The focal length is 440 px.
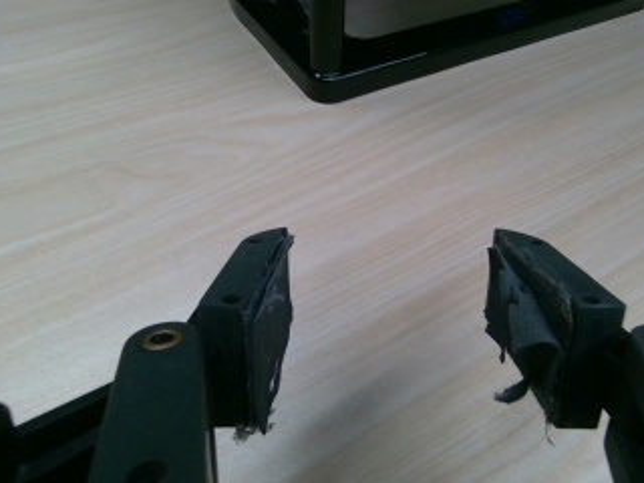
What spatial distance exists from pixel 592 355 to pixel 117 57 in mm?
272

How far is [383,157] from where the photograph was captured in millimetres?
198

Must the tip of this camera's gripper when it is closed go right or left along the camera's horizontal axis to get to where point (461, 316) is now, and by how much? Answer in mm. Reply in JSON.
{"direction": "right", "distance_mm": 30}

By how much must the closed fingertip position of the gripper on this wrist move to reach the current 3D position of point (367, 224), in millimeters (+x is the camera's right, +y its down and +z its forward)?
(0, -14, 61)

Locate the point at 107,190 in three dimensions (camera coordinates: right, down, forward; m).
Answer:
(-0.088, -0.021, 0.187)

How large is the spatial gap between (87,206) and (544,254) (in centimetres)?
17.0

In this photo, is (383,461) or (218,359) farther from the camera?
(383,461)

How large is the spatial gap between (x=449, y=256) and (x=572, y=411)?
9.4 centimetres

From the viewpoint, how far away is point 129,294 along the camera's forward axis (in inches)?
6.13

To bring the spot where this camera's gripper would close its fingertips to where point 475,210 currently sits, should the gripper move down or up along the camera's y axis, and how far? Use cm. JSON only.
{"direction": "up", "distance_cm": 2.0}

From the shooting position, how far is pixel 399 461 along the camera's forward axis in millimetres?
119

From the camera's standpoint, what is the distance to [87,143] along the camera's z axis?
20.6 centimetres

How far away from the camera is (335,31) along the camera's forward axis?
20.3 centimetres

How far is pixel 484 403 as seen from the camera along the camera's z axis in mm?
128

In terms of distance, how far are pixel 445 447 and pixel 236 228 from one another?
0.350 ft

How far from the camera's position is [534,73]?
24.2 cm

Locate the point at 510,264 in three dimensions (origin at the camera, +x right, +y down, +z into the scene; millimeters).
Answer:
(41, 5, 93)

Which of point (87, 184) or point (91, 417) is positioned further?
point (87, 184)

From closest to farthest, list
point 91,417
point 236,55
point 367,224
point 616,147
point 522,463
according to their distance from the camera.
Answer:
point 91,417 < point 522,463 < point 367,224 < point 616,147 < point 236,55

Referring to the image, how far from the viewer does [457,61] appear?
0.799ft

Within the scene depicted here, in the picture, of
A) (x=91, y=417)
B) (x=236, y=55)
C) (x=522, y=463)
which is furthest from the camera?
(x=236, y=55)

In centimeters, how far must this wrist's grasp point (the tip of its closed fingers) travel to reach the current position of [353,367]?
4.1

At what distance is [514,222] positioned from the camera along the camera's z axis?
0.172 metres

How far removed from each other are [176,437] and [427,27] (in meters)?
0.258

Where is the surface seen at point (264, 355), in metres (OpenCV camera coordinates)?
(-0.010, 0.020, 0.079)
